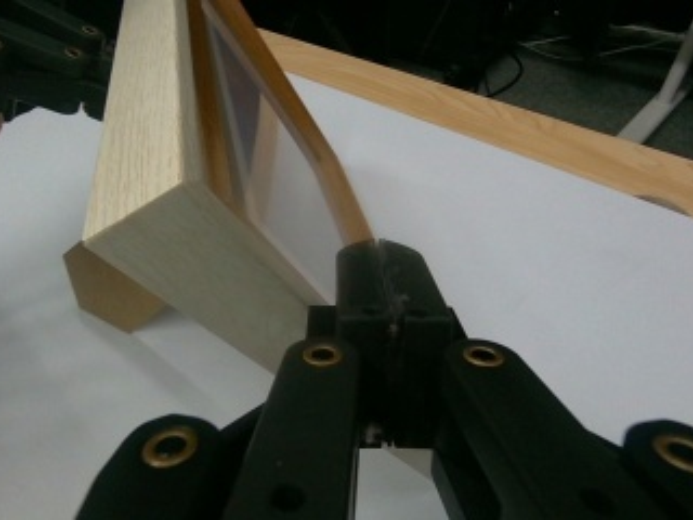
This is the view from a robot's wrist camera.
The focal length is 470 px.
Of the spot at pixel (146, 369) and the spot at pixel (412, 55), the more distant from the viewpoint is the spot at pixel (412, 55).
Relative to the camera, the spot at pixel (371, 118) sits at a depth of 432mm.
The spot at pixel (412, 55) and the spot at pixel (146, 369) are 1535mm apart.
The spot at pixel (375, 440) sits 82mm from the camera.
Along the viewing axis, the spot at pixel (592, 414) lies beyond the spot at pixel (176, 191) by 166mm.
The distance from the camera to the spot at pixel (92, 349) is 279mm.
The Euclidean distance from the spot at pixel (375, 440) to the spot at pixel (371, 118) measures 385mm.
